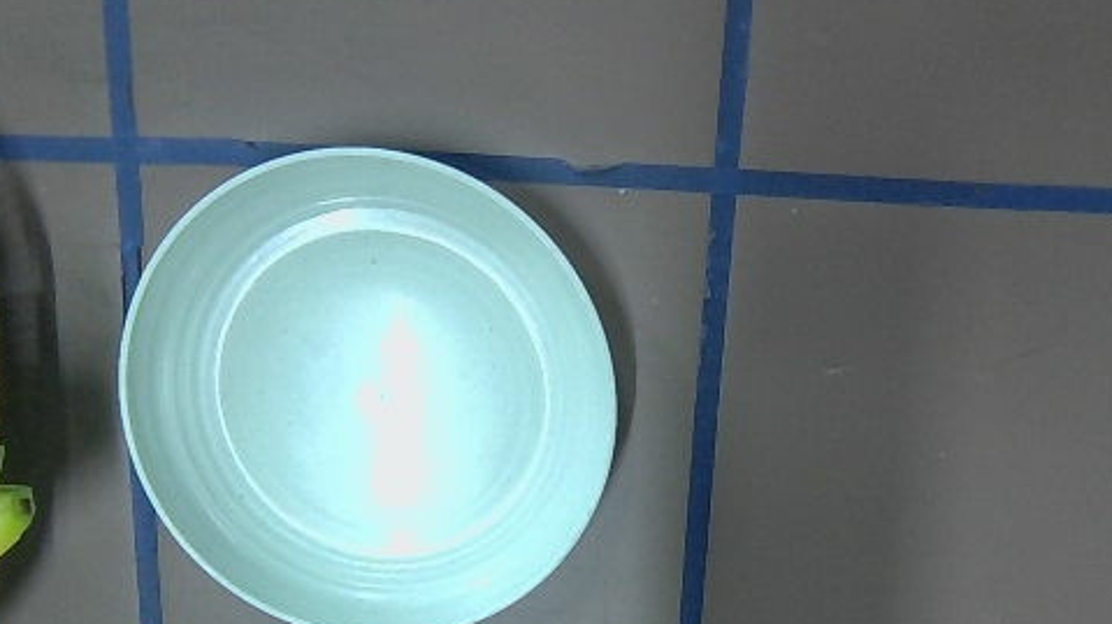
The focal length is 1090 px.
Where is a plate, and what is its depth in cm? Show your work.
Position in the image: (367, 374)
Endpoints: (121, 394), (614, 394)
Span in pixels = 614 - 121 = 493 px
True span ≈ 19.4 cm
Depth = focal length * true span / span in pixels = 1090 * 19.4 / 493 = 42.9 cm
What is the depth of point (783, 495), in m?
0.460
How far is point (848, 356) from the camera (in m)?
0.445
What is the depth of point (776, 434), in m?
0.454
